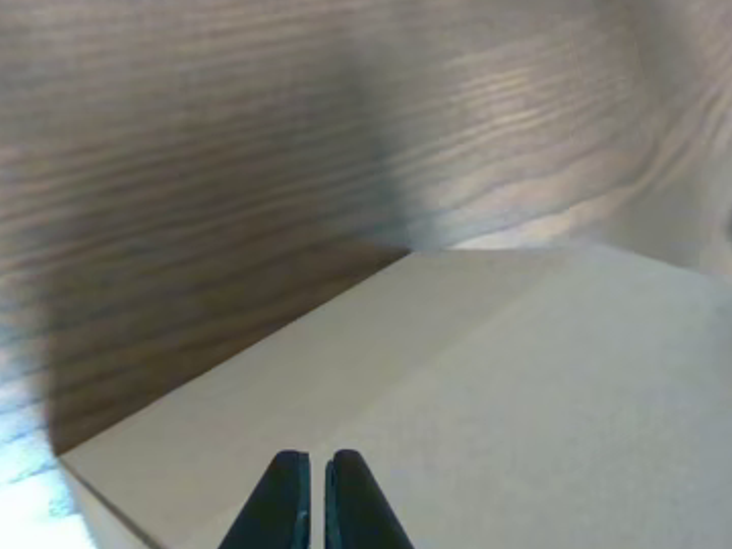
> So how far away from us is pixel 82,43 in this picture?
~22.6 cm
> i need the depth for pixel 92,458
~21.5 cm
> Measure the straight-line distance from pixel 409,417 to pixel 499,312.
~6.2 cm
